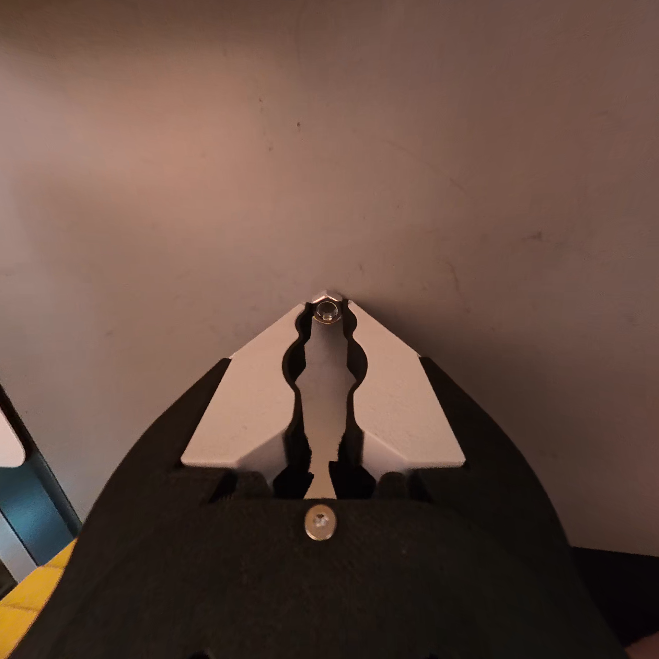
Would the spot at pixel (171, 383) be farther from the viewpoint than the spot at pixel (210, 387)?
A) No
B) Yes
B
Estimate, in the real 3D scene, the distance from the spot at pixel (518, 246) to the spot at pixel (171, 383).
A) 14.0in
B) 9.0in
B
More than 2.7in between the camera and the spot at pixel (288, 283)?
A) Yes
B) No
A
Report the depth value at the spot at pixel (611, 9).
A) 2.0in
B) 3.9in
B
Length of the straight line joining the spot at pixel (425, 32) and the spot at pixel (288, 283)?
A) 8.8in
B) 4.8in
B
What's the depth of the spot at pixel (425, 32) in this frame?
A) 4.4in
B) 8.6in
A
